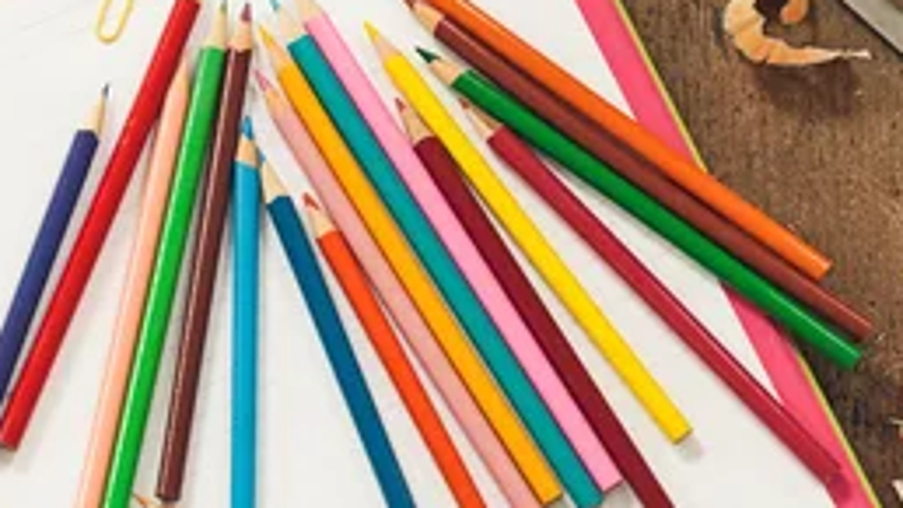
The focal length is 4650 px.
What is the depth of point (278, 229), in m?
1.276
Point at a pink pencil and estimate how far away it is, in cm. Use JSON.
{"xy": [124, 345], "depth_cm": 126.7}
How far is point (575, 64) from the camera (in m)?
1.300
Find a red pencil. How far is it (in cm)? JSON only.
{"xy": [442, 450], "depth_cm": 125.9}
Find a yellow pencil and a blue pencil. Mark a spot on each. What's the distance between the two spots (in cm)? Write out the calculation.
Yellow pencil: pixel (414, 278), depth ≈ 127.3 cm
Blue pencil: pixel (376, 446), depth ≈ 125.7 cm
Offset in the image plane ≈ 4.5 cm
Depth offset = 127.3 − 125.7 = 1.6 cm
Straight-line distance = √(offset in the image plane² + depth offset²) = √(4.5² + 1.6²) = 4.8 cm
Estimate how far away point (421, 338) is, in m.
1.269
